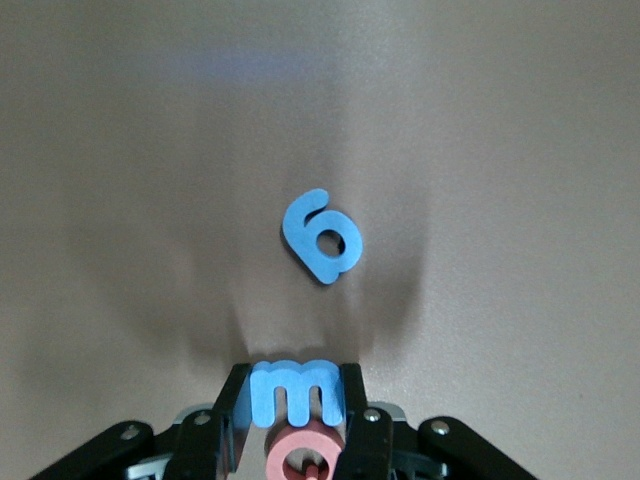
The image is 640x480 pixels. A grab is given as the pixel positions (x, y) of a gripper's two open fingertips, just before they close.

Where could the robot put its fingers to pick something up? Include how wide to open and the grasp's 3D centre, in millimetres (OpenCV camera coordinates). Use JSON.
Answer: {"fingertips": [[276, 270], [368, 196]], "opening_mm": 46, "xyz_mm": [0, -3, 152]}

